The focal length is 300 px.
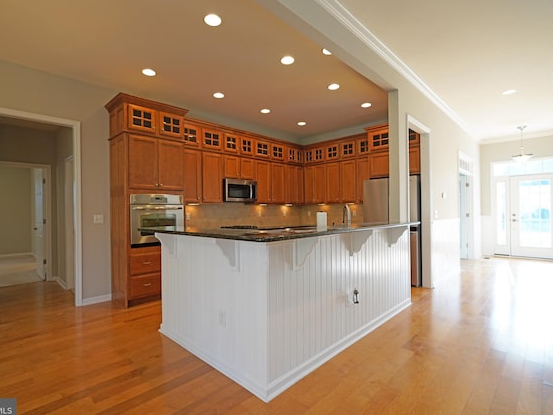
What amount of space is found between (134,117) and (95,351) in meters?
2.77

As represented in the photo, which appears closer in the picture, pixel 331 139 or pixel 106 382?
pixel 106 382

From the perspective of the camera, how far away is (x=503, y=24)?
2.95m

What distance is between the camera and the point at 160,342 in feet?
9.10

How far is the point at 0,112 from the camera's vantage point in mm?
3372

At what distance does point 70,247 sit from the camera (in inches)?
184

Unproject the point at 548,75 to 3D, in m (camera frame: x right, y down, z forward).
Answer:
(3.62, -1.76, 4.13)

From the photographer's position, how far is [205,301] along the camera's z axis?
246 cm

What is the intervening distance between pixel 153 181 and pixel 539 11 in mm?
4468

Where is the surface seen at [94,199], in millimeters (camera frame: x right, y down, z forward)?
(-2503, -110, 4049)

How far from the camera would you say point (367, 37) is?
9.97 feet

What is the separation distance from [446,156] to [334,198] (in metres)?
2.18

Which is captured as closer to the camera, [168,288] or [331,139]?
[168,288]

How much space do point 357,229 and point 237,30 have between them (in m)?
2.19

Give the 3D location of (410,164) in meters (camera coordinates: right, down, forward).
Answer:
(2.19, -0.71, 5.01)

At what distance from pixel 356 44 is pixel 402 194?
185 centimetres

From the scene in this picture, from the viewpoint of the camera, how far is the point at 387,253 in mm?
3473

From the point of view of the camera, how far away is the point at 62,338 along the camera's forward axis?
2870 mm

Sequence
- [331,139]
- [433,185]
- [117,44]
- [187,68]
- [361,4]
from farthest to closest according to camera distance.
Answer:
[331,139] → [433,185] → [187,68] → [117,44] → [361,4]

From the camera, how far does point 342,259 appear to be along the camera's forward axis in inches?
107

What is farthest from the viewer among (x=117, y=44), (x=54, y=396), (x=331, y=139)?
(x=331, y=139)

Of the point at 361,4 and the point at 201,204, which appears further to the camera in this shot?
the point at 201,204

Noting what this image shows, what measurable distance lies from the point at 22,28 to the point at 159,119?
1.62m
